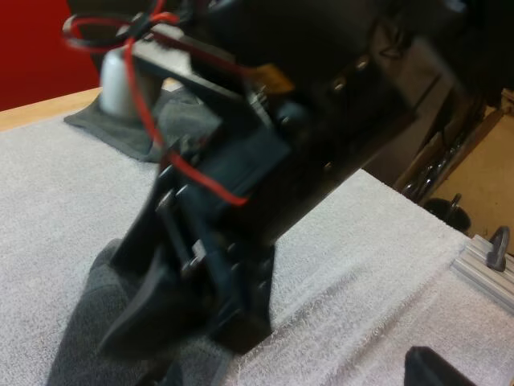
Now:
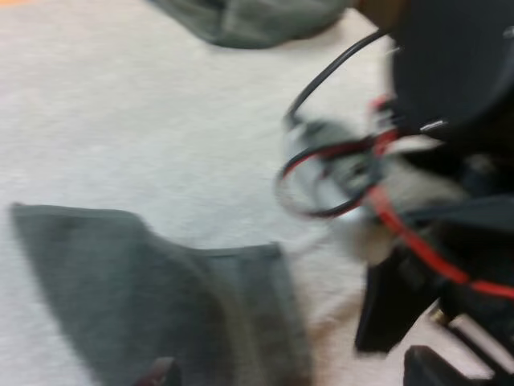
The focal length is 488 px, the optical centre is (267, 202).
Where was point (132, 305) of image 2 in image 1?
out of view
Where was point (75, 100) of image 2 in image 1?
[7, 235]
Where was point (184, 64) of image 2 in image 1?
[117, 184]
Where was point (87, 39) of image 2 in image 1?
[17, 173]
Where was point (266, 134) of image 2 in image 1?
hidden
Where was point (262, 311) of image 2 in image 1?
out of view
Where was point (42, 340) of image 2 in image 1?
out of view
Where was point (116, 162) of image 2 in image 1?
[54, 293]
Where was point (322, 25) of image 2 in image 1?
hidden
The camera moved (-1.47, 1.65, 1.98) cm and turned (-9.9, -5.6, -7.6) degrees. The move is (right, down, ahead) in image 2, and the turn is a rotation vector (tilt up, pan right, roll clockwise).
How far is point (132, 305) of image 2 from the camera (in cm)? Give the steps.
Match in image 1: out of view, so can't triangulate
Depth by eye ≈ 35.8 cm
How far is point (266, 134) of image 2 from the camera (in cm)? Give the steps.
Match in image 1: hidden, so can't triangulate
Depth by eye ≈ 52.9 cm
